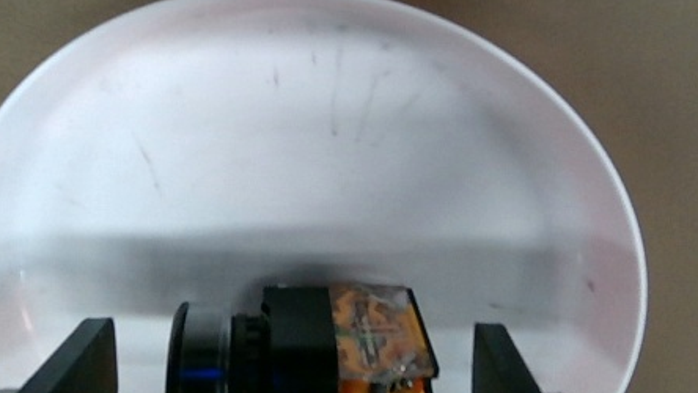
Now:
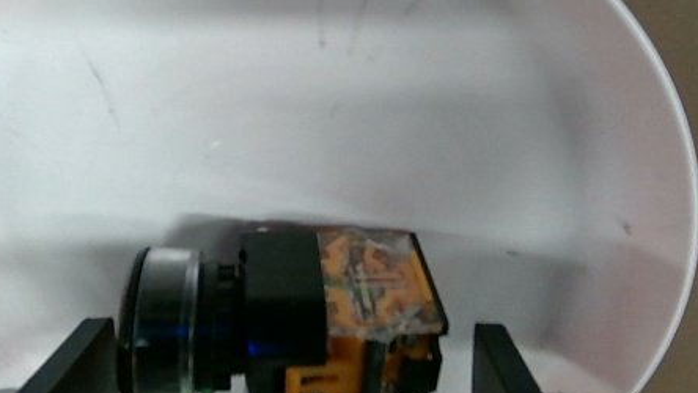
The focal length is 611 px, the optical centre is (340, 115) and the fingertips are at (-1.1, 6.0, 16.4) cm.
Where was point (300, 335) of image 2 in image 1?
[315, 378]
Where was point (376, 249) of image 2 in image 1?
[378, 302]
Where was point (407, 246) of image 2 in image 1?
[405, 299]
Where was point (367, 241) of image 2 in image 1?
[370, 296]
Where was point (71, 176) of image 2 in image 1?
[120, 237]
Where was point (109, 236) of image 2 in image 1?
[150, 289]
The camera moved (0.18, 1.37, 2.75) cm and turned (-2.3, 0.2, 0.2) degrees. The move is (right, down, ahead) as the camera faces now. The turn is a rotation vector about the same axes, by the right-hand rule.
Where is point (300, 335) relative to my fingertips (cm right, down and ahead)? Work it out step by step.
In image 1: (315, 378)
Lens distortion: small
Without the rotation = (315, 378) rotated by (2.3, -0.2, -0.2) degrees = (314, 350)
Disparity in y = 350 - 335 = 15 px
Pixels from centre = 350 - 115 = 235 px
Depth = (focal length * move down - pixels from centre * move ahead) / disparity = (611 * 1.37 - 235 * 2.75) / 15 = (837.07 - 646.25) / 15 = 190.82 / 15 = 12.7 cm
Right of the camera = (x - centre x) * depth / focal length = (300 - 340) * 12.7 / 611 = -0.8 cm
Down from the camera = (y - centre y) * depth / focal length = (335 - 115) * 12.7 / 611 = 4.6 cm
From the fingertips = (right, down, depth) - fingertips = (-0.8, 4.6, 12.7) - (-1.1, 6.0, 16.4) = (0.3, -1.4, -3.7) cm
Between the fingers? maybe
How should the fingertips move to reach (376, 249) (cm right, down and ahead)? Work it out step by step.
In image 1: (378, 302)
Lens distortion: small
Without the rotation = (378, 302) rotated by (2.3, -0.2, -0.2) degrees = (376, 275)
Disparity in y = 275 - 249 = 26 px
Pixels from centre = 275 - 115 = 160 px
Depth = (focal length * move down - pixels from centre * move ahead) / disparity = (611 * 1.37 - 160 * 2.75) / 26 = (837.07 - 440) / 26 = 397.07 / 26 = 15.3 cm
Right of the camera = (x - centre x) * depth / focal length = (376 - 340) * 15.3 / 611 = 0.9 cm
Down from the camera = (y - centre y) * depth / focal length = (249 - 115) * 15.3 / 611 = 3.4 cm
From the fingertips = (right, down, depth) - fingertips = (0.9, 3.4, 15.3) - (-1.1, 6.0, 16.4) = (2.0, -2.6, -1.1) cm
Between the fingers? no
